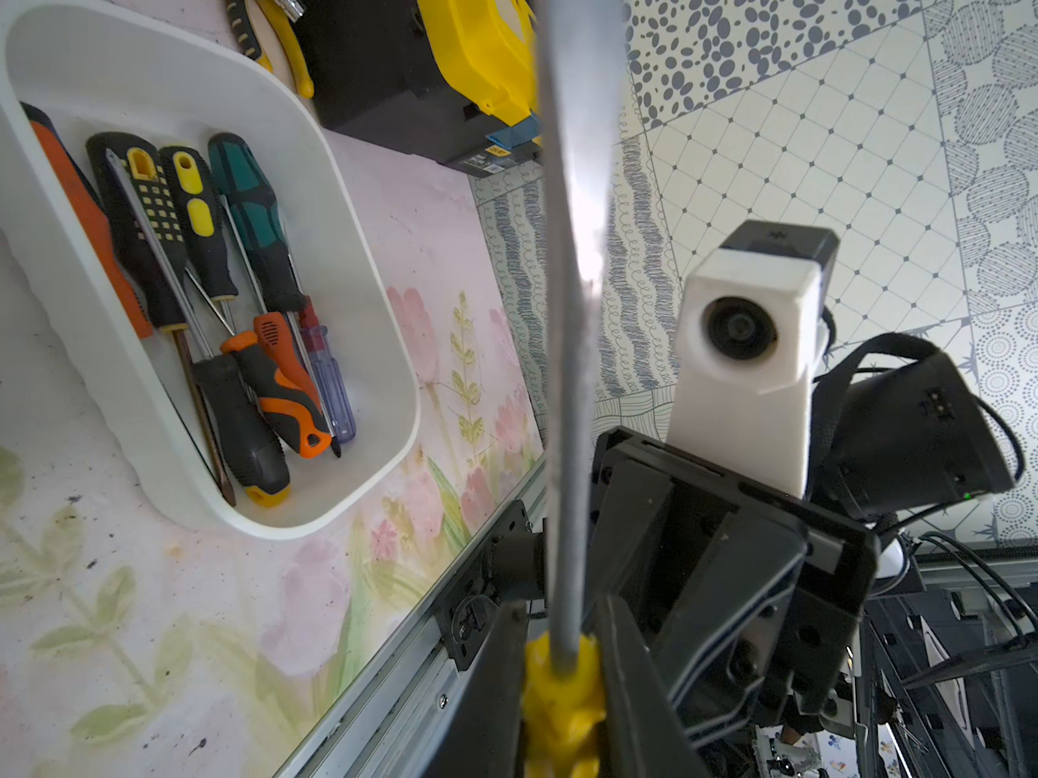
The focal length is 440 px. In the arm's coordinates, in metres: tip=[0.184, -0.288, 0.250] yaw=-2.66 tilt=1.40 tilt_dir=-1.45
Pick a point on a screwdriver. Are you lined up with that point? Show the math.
Screwdriver: pixel (250, 444)
Where the gripper would land if lowered vertically: (23, 694)
Gap right in the image: about 0.020 m
Gap up in the image: about 0.115 m
Image right, in the arm's axes = (cos(yaw), sin(yaw)) = (cos(-2.66), sin(-2.66)) = (-0.886, -0.463)
Image up, in the arm's axes = (-sin(yaw), cos(yaw)) = (0.463, -0.886)
Move = gap right * image right + gap up * image up = 0.020 * (-0.886, -0.463) + 0.115 * (0.463, -0.886) = (0.036, -0.111) m
Target = tip + move = (0.184, -0.288) + (0.036, -0.111) = (0.220, -0.399) m
Distance to move = sqrt(0.036^2 + (-0.111)^2) = 0.117 m
Lined up (within 0.02 m)? 0.117 >= 0.02, so no
